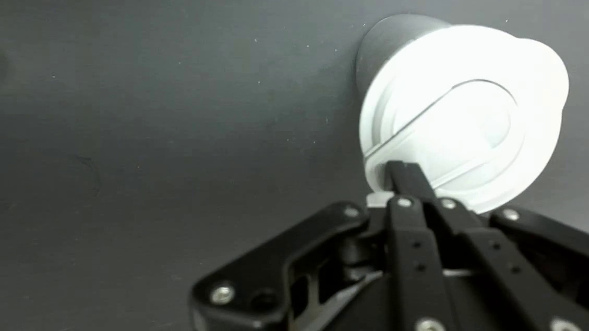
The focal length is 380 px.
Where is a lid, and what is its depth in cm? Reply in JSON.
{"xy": [465, 94], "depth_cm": 15.8}
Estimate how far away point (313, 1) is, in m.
0.368
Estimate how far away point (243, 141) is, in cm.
42.0
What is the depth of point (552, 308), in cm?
7.4
